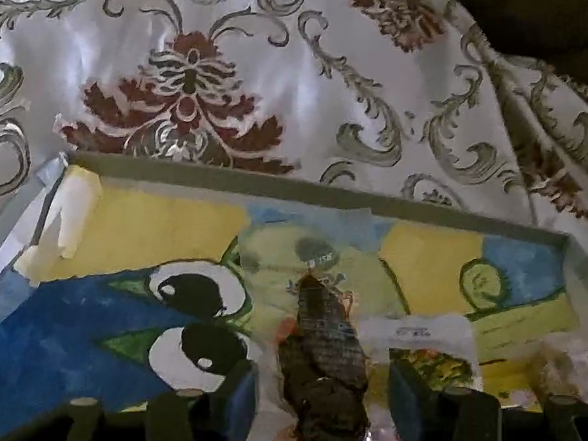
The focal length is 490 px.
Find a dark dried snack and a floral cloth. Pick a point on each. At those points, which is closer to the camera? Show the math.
Dark dried snack: at (323, 360), depth: about 14.8 cm
Floral cloth: at (138, 9), depth: about 33.4 cm
Comparison: 14.8 < 33.4
Closer to the camera: dark dried snack
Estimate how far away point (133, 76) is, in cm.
31.7
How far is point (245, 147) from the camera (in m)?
0.34
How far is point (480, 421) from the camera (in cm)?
8.7
